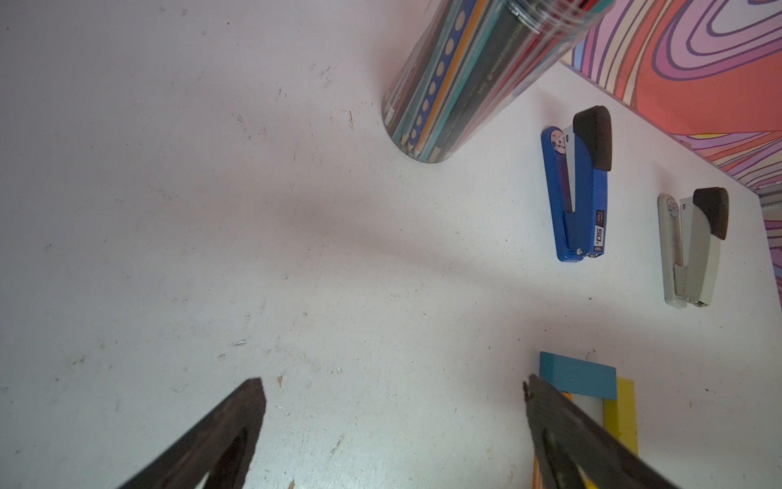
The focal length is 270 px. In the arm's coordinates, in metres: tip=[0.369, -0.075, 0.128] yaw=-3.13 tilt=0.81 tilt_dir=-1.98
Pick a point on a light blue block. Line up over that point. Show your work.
Light blue block: at (577, 377)
Going straight down, the gripper lands at: (331, 355)
Error right in the picture ≈ 0.225 m
Error up in the picture ≈ -0.029 m
Picture right, in the arm's axes = (cos(yaw), sin(yaw)) = (cos(-3.13), sin(-3.13)) = (-1.000, -0.012)
Picture up, in the arm's axes = (-sin(yaw), cos(yaw)) = (0.012, -1.000)
Move = error right × picture right + error up × picture up = 0.225 × (-1.000, -0.012) + (-0.029) × (0.012, -1.000) = (-0.225, 0.026) m
New position = tip + move = (0.369, -0.075) + (-0.225, 0.026) = (0.144, -0.049) m
Distance to move = √((-0.225)² + 0.026²) = 0.226 m
Lined up before moving (within 0.02 m)? 0.226 ≥ 0.02, so no
